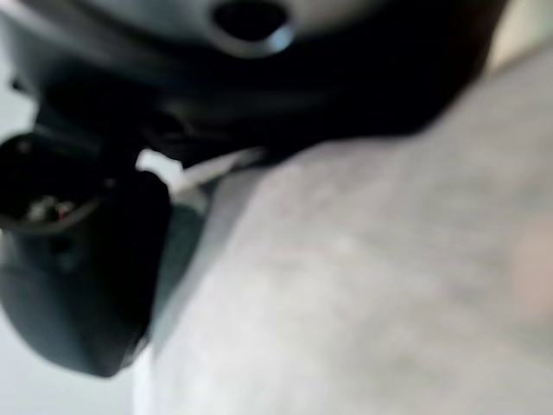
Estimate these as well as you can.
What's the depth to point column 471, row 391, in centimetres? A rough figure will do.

4

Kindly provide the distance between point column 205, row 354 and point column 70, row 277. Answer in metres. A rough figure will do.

0.04

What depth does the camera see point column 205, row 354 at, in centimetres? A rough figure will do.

6

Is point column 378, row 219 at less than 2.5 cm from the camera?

No.

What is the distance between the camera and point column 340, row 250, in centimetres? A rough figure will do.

5

